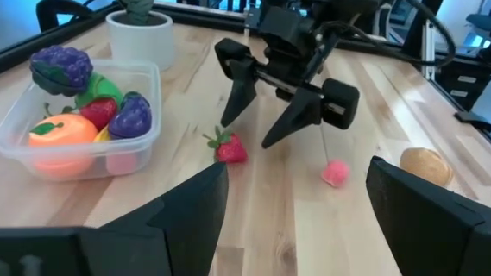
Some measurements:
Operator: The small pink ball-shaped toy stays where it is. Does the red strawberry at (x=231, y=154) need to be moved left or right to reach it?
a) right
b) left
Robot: a
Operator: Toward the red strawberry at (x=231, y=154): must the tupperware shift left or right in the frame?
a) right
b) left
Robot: a
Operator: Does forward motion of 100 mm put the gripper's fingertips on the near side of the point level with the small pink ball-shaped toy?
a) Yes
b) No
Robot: a
